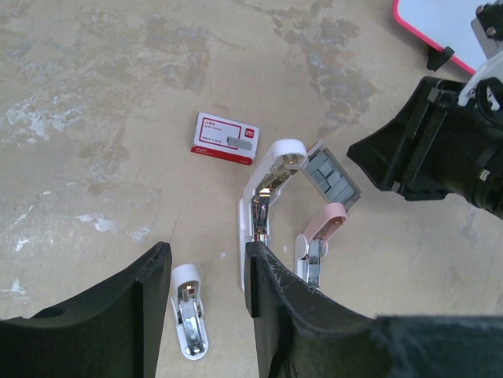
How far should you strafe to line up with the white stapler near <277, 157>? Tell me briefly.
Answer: Should be 4.5 cm right.
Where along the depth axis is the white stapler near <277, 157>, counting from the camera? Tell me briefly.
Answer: Roughly 27.0 cm from the viewpoint.
